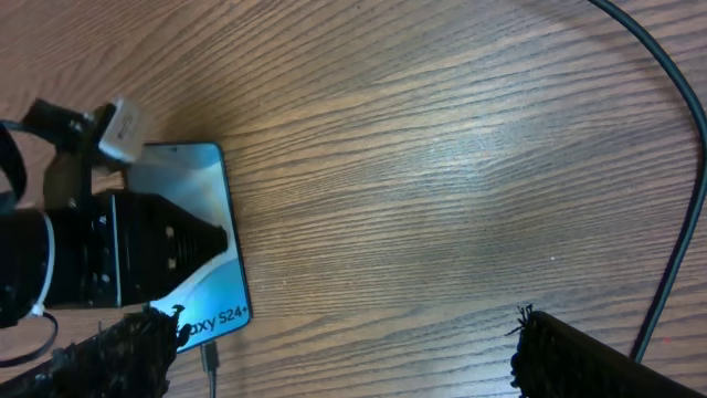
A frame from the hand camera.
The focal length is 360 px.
Along the line the hand is pointing, how far ahead of the fingertips does the phone lie? A rough figure will do.
19 centimetres
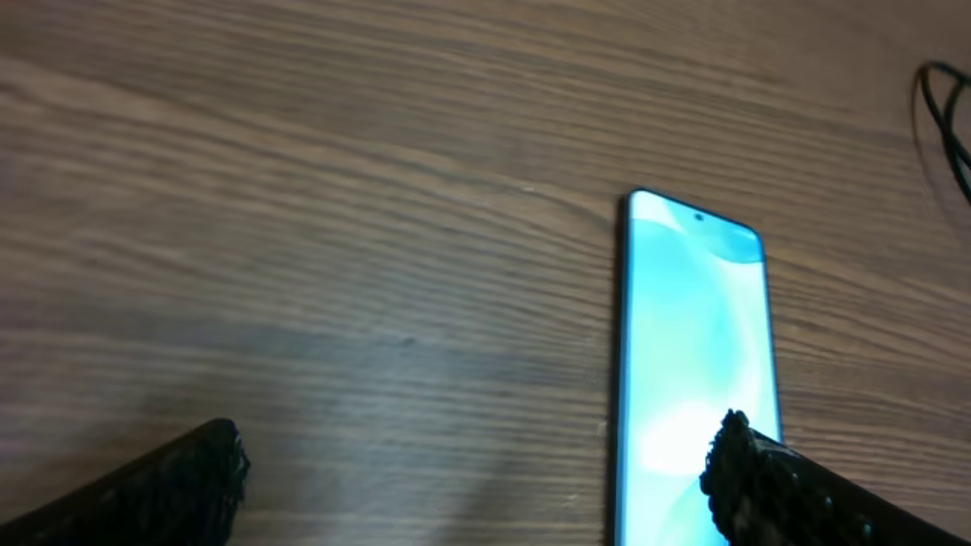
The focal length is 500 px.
Along the line the hand is pointing, how far ahead of the fingertips does the phone lie? A rough figure will do.
8 centimetres
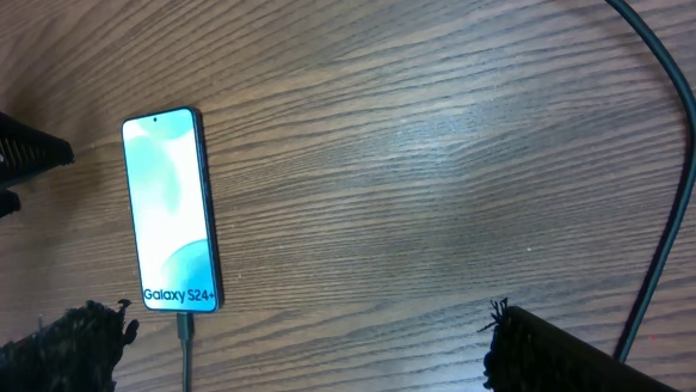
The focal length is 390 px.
Along the line the hand is pointing, how far ahead of the fingertips does the phone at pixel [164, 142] lie? A rough figure will do.
21 centimetres
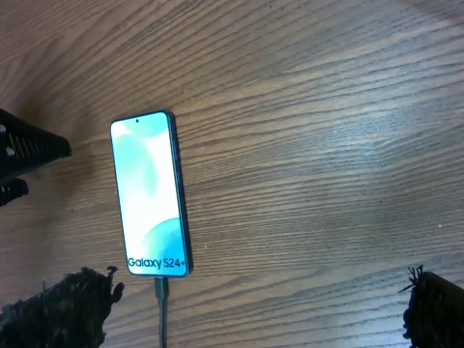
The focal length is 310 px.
Along the line the hand is pointing, how far ahead of the fingertips does the phone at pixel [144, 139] lie? A rough figure will do.
21 centimetres
